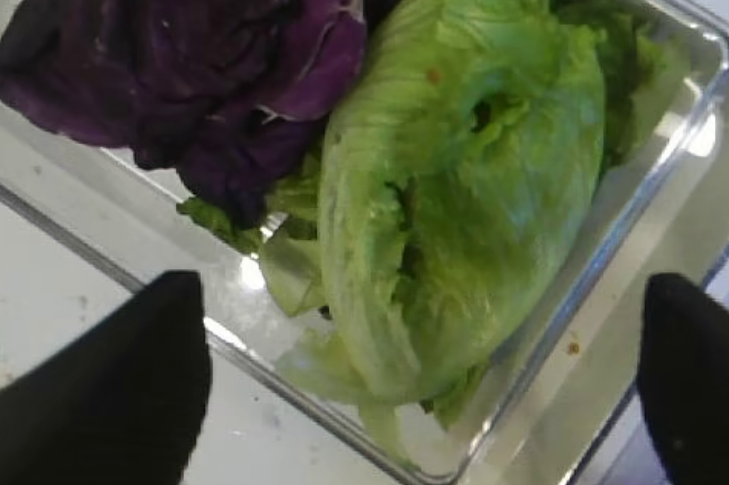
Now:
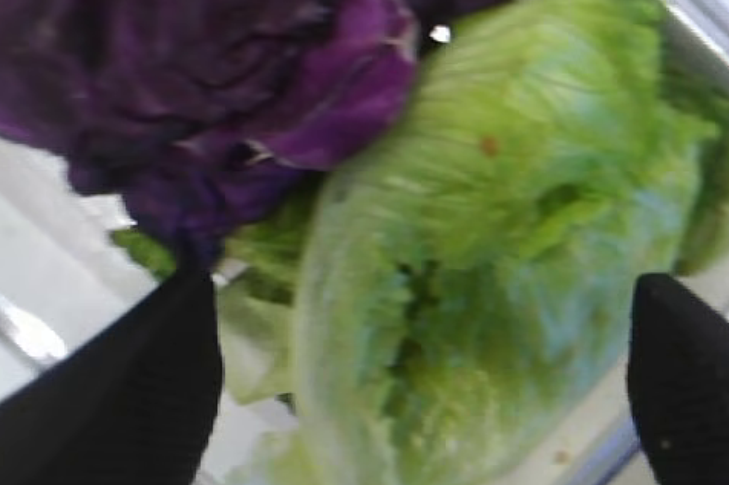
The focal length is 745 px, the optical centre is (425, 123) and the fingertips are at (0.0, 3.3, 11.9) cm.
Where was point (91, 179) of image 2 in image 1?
[153, 156]
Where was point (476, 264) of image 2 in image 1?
[442, 172]
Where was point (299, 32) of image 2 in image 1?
[276, 15]
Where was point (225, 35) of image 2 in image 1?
[225, 27]
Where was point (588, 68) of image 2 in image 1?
[497, 3]
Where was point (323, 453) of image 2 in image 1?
[354, 339]
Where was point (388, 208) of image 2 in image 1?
[370, 140]
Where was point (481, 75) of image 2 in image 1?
[419, 24]
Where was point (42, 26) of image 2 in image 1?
[97, 45]
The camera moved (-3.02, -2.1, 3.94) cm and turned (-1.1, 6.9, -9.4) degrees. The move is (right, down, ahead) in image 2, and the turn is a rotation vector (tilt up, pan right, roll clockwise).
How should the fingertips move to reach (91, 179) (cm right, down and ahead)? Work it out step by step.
Same point in image 1: (153, 156)
Lens distortion: small
Without the rotation = (153, 156) rotated by (1.1, -6.9, 9.4) degrees = (46, 88)
Disparity in y = 88 - 179 = -91 px
Pixels from centre = 88 - 123 = -35 px
Depth = (focal length * move down - pixels from centre * move ahead) / disparity = (745 * (-2.1) - (-35) * 3.94) / (-91) = (-1564.5 - (-137.9)) / (-91) = -1426.6 / (-91) = 15.7 cm
Right of the camera = (x - centre x) * depth / focal length = (91 - 425) * 15.7 / 745 = -7.0 cm
Down from the camera = (y - centre y) * depth / focal length = (179 - 123) * 15.7 / 745 = 1.2 cm
From the fingertips = (right, down, depth) - fingertips = (-7.0, 1.2, 15.7) - (0.0, 3.3, 11.9) = (-7.0, -2.1, 3.8) cm
If I closed now, would that point be between the fingertips? no
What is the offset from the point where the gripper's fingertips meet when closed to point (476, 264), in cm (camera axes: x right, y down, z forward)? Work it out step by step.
Same point in image 1: (442, 172)
Lens distortion: small
Without the rotation = (442, 172) rotated by (1.1, -6.9, 9.4) degrees = (345, 153)
Disparity in x = 345 - 476 = -131 px
Pixels from centre = 345 - 425 = -80 px
Depth = (focal length * move right - pixels from centre * move ahead) / disparity = (745 * (-3.02) - (-80) * 3.94) / (-131) = (-2249.9 - (-315.2)) / (-131) = -1934.7 / (-131) = 14.8 cm
Right of the camera = (x - centre x) * depth / focal length = (476 - 425) * 14.8 / 745 = 1.0 cm
Down from the camera = (y - centre y) * depth / focal length = (264 - 123) * 14.8 / 745 = 2.8 cm
From the fingertips = (right, down, depth) - fingertips = (1.0, 2.8, 14.8) - (0.0, 3.3, 11.9) = (1.0, -0.5, 2.9) cm
If I closed now, would that point be between the fingertips? no
